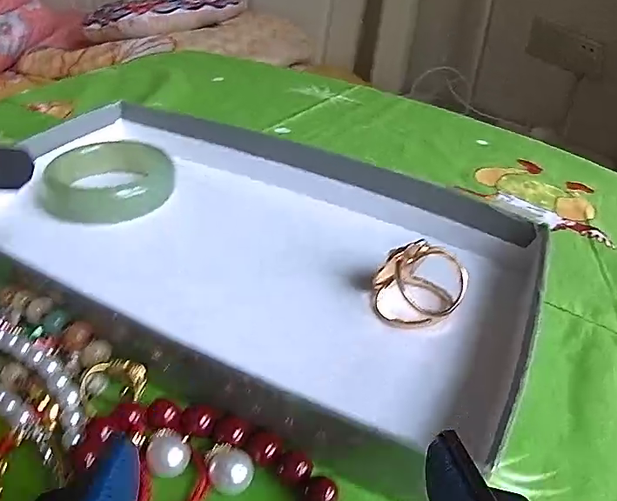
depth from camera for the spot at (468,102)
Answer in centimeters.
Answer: 112.9
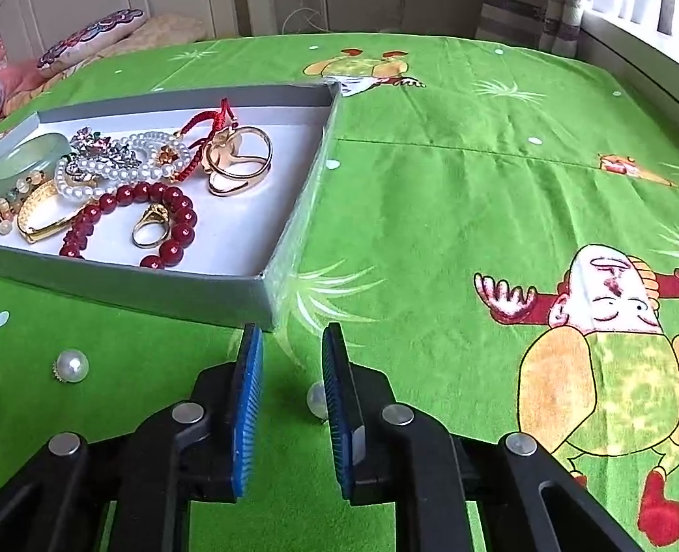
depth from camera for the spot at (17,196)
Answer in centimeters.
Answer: 19.8
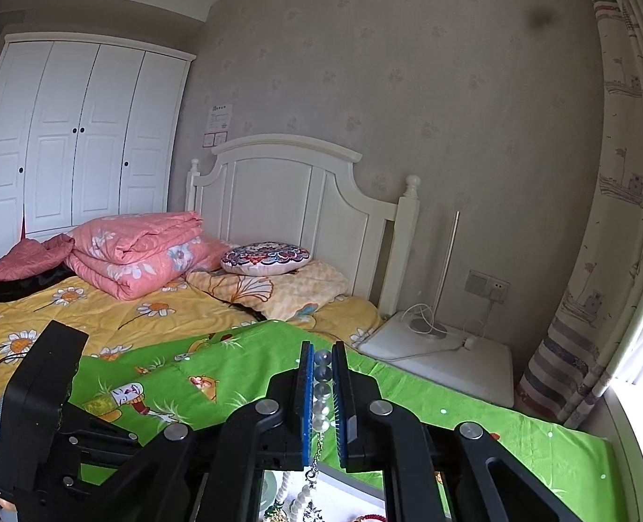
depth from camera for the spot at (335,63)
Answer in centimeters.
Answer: 122.7
